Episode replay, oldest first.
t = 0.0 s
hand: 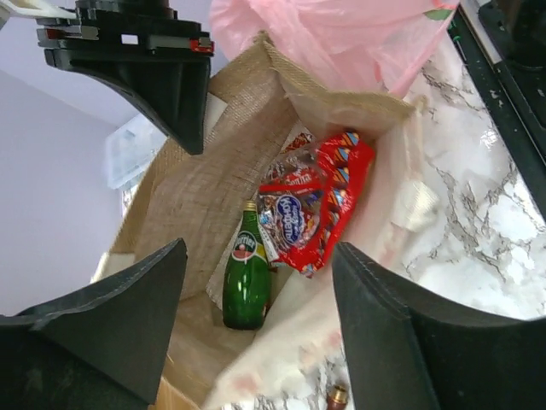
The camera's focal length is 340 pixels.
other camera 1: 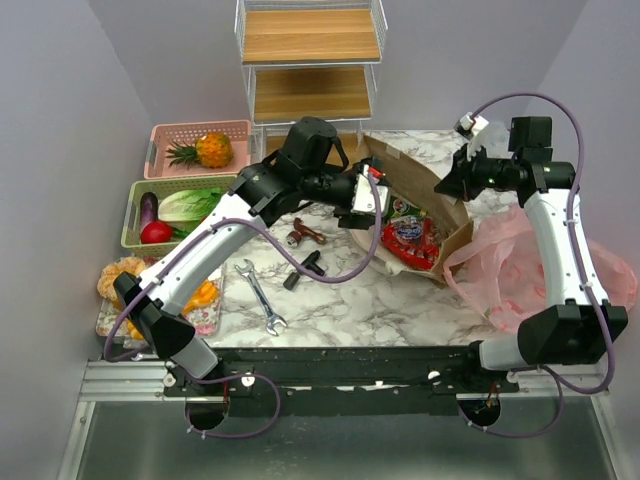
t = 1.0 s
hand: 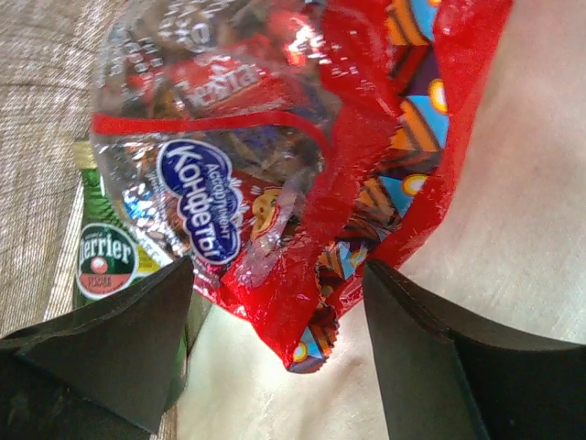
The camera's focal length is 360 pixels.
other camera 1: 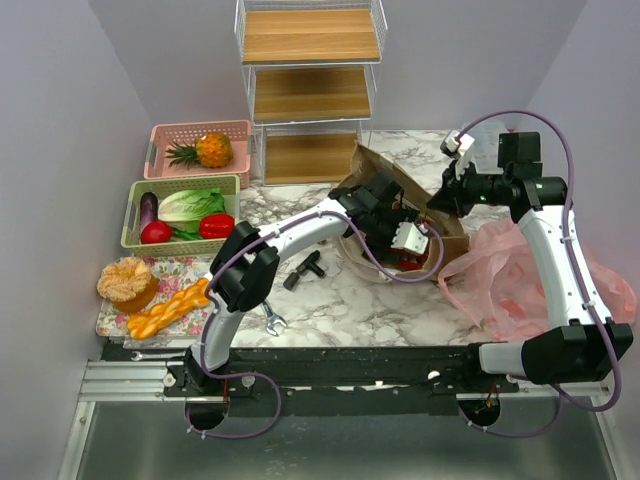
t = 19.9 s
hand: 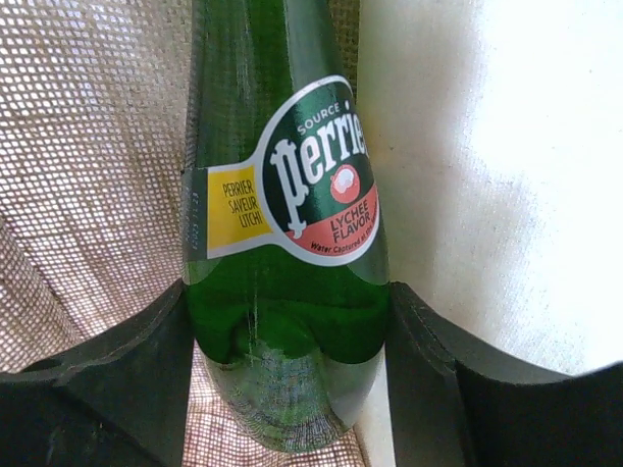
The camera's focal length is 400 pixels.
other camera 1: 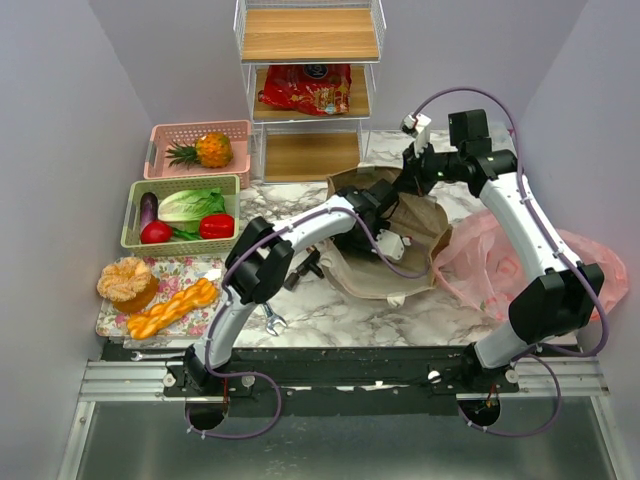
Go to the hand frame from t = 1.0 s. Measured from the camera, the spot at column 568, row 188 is 0.187 m away.
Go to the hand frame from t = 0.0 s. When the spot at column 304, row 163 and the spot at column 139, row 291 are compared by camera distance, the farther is the spot at column 304, row 163.
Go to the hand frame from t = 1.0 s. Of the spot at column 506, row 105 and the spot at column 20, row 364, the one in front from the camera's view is the spot at column 20, row 364.
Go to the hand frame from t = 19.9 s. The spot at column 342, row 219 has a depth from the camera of 0.101 m.
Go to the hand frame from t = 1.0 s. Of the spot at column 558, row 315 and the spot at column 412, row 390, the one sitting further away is the spot at column 558, row 315.
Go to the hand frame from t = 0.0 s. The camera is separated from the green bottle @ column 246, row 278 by 0.483 m.
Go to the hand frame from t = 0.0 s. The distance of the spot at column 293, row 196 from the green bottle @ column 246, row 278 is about 0.139 m.
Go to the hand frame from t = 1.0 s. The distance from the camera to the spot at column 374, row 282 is 0.130 m.
